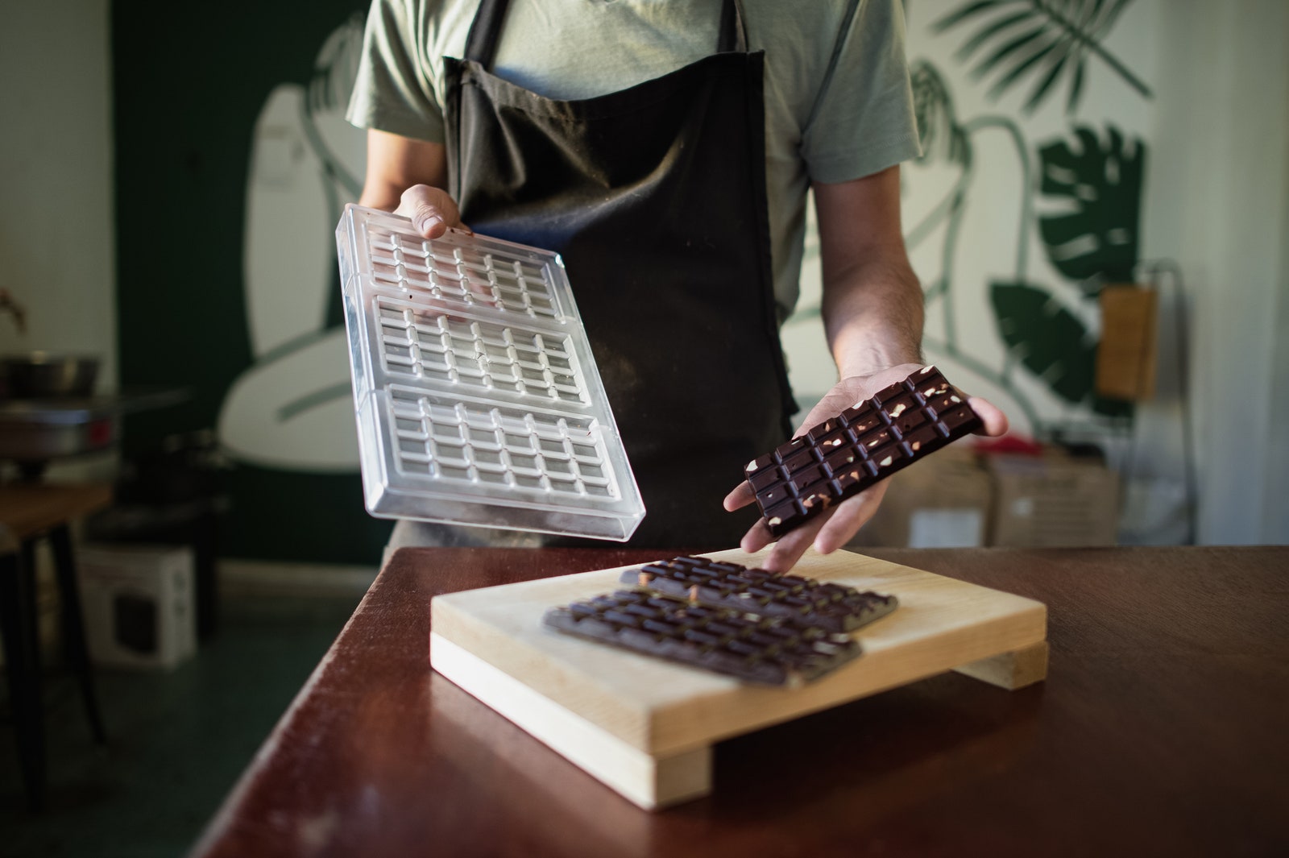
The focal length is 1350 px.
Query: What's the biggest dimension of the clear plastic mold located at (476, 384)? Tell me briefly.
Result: It's about 27.7 centimeters long.
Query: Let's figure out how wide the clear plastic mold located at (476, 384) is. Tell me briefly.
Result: Around 17.9 centimeters, I'd say.
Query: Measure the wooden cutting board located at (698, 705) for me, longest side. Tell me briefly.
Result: close to 35.0 centimeters
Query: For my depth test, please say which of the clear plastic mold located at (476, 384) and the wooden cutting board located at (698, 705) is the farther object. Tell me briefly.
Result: The clear plastic mold is deeper.
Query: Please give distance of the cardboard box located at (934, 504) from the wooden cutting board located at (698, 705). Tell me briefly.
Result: About 150.4 centimeters, straight-line.
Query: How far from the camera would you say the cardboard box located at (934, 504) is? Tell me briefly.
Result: About 216.7 centimeters from the camera.
